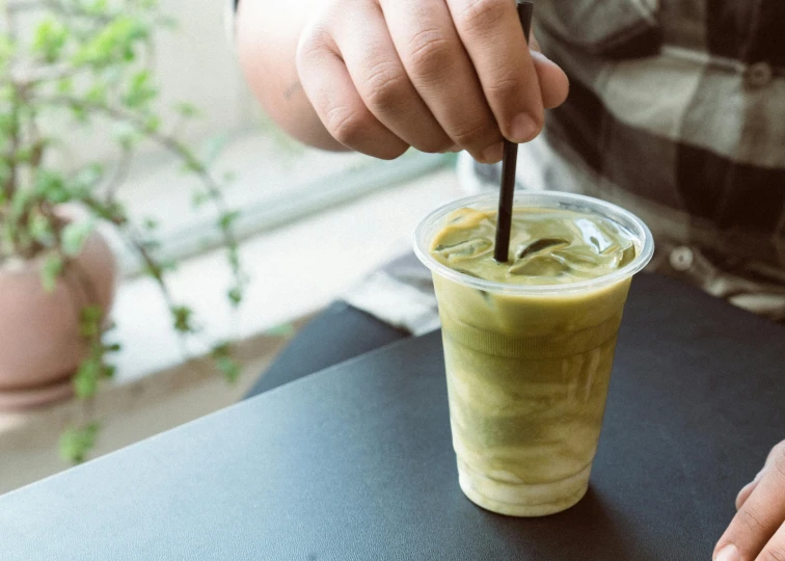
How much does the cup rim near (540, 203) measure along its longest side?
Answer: 9.8 centimetres.
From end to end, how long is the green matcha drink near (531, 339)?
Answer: 12.8 centimetres.
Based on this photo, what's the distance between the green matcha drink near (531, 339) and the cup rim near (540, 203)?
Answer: 8.3 centimetres.
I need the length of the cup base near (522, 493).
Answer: 4.9 centimetres.
